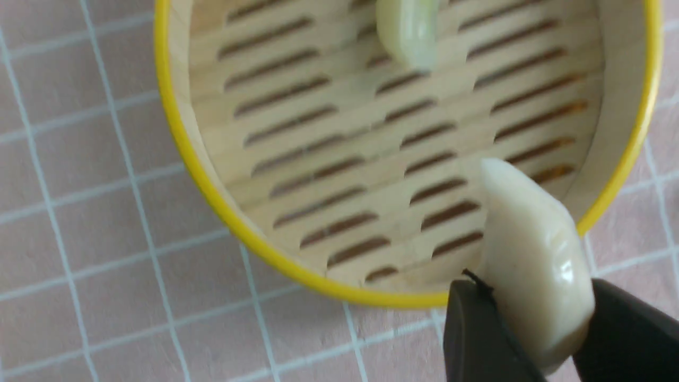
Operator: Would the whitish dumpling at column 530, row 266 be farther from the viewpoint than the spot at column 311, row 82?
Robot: no
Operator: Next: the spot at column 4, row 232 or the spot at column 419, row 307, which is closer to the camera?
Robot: the spot at column 419, row 307
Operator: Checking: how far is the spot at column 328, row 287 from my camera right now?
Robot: approx. 20.9 cm
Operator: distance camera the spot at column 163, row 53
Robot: approx. 19.7 cm
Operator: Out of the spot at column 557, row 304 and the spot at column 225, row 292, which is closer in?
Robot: the spot at column 557, row 304
